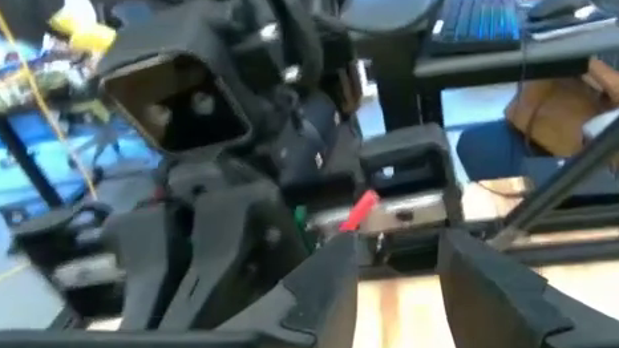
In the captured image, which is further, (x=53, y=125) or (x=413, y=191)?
(x=53, y=125)

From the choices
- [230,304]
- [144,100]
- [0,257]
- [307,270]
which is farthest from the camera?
[0,257]

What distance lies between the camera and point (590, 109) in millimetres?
988

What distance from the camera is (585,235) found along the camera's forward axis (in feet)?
1.527

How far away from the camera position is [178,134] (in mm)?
169

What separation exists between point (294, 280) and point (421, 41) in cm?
76.7

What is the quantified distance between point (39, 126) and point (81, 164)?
40.2 cm

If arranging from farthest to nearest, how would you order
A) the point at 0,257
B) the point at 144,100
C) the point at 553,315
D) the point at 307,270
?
the point at 0,257
the point at 144,100
the point at 307,270
the point at 553,315

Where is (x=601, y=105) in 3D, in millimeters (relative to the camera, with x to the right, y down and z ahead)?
(699, -165, 961)

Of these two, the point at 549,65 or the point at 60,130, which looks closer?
the point at 549,65

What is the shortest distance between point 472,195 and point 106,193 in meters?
2.822

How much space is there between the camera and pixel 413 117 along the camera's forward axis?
0.837 meters

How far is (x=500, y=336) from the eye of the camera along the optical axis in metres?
0.068

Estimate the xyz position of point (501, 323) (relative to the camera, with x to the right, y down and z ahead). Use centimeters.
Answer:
(3.1, 2.4, 6.7)

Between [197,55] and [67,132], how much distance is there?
11.850ft

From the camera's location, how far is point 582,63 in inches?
26.67

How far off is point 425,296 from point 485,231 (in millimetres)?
100

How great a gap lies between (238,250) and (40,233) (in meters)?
0.100

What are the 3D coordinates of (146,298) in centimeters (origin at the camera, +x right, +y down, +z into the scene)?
(-5.0, 3.9, 13.9)

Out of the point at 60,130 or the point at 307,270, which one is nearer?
the point at 307,270

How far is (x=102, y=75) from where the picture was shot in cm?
15.4

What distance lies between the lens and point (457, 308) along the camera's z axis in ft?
0.291

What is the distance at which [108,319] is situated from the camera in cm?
21.0
